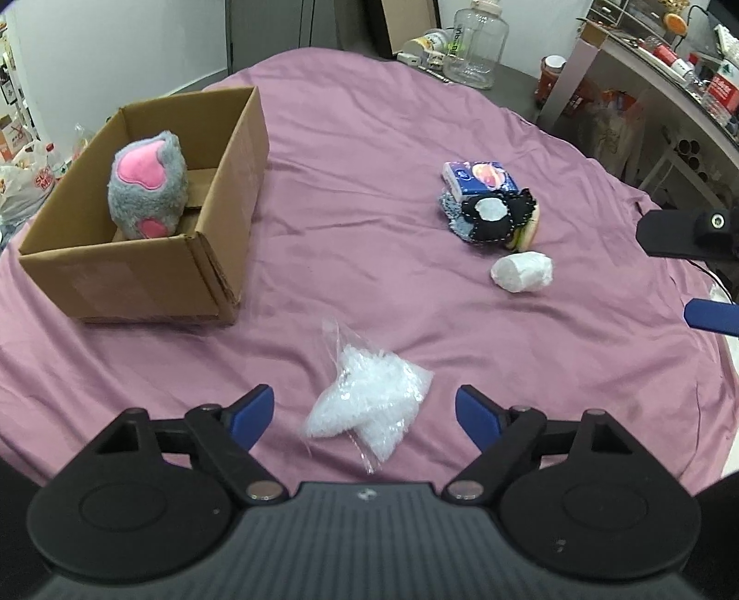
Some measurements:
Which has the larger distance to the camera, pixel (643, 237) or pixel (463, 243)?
pixel (463, 243)
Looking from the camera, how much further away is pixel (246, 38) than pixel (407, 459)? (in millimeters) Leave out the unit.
941
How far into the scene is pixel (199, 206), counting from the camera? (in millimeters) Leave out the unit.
287
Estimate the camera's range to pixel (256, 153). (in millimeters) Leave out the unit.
269
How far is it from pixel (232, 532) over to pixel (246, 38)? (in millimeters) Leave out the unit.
1749
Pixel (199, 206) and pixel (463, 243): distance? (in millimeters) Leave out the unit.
248
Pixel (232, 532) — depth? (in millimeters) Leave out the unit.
46
